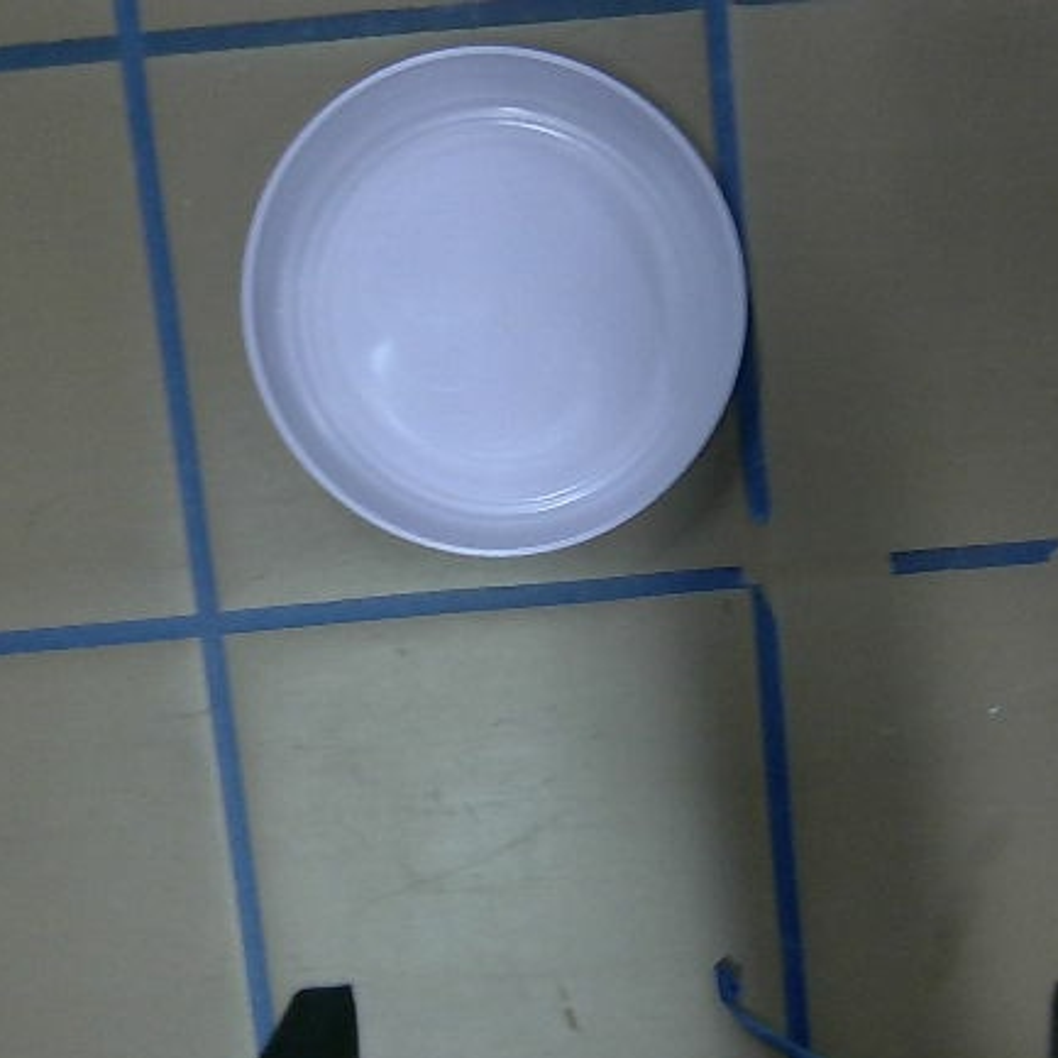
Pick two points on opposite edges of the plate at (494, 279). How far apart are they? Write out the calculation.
Actual size ≈ 20.2 cm
Opposite edges: (243, 301), (744, 301)
Size in pixels = 744 − 243 = 501 px
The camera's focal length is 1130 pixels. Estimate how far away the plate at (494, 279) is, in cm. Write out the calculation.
Depth = focal length × actual size ÷ size in pixels = 1130 × 20.2 ÷ 501 = 45.6 cm
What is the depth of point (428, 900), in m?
0.506
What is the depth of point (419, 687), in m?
0.495
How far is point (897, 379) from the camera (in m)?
0.480
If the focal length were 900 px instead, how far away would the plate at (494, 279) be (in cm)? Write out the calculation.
Depth = focal length × actual size ÷ size in pixels = 900 × 20.2 ÷ 501 = 36.3 cm
